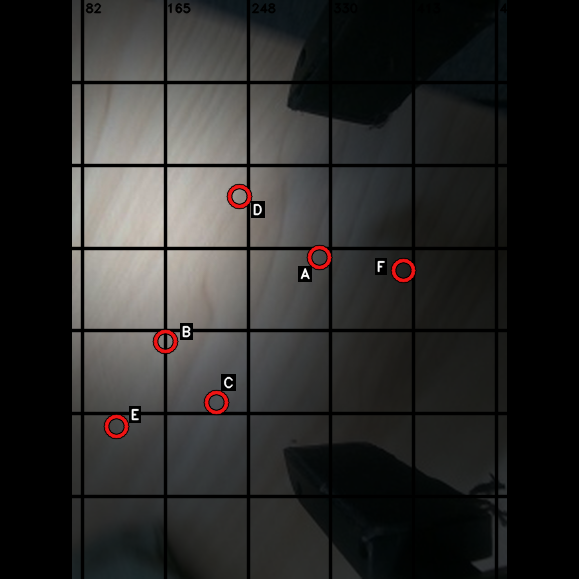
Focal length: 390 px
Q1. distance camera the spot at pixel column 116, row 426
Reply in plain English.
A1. 6.0 inches.

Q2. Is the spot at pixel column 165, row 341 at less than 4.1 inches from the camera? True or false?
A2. false

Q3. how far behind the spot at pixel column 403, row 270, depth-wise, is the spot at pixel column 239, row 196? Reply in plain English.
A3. The spot at pixel column 239, row 196 sits 1.1 inches further back.

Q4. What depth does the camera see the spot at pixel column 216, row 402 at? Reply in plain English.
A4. 5.4 inches from the camera.

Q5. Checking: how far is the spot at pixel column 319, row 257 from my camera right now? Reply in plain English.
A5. 5.3 inches or so.

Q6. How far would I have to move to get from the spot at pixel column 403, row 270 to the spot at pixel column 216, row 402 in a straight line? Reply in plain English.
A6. Best guess: 3.1 inches.

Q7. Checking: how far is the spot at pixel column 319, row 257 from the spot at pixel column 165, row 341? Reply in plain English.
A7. Somewhere around 2.7 inches.

